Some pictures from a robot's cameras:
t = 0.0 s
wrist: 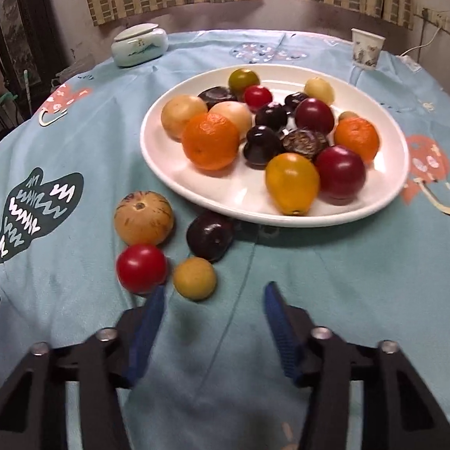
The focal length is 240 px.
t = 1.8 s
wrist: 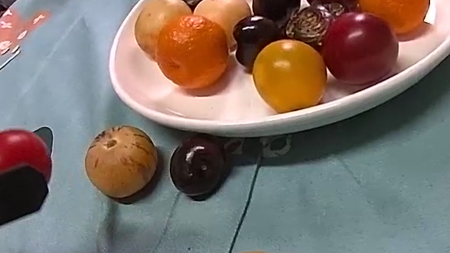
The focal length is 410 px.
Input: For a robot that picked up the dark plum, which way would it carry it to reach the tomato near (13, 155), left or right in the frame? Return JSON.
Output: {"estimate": "left"}
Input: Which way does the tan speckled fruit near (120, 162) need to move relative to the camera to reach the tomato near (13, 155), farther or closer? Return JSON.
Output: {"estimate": "closer"}
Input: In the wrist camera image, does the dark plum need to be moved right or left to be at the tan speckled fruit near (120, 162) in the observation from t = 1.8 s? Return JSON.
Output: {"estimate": "left"}
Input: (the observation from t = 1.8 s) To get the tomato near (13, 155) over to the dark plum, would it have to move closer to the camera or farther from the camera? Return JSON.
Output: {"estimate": "farther"}
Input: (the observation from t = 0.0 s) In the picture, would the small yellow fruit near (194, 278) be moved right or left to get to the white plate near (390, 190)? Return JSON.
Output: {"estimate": "right"}
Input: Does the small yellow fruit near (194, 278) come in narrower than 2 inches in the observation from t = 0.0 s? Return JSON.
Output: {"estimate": true}
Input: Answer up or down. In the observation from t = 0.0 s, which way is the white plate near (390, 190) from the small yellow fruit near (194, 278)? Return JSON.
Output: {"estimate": "up"}
